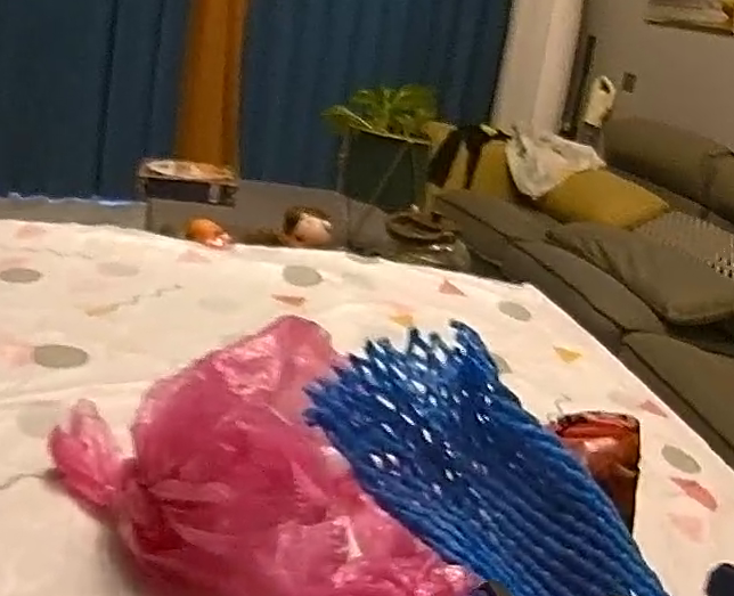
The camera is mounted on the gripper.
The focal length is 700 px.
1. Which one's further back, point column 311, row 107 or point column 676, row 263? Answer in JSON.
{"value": "point column 311, row 107"}
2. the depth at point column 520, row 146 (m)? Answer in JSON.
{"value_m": 2.81}
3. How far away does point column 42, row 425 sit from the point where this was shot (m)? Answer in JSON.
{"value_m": 0.29}
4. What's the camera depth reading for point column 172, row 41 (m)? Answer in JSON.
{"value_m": 2.91}
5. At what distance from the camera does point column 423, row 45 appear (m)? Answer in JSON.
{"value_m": 3.29}
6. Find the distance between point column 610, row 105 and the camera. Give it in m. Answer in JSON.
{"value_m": 3.18}
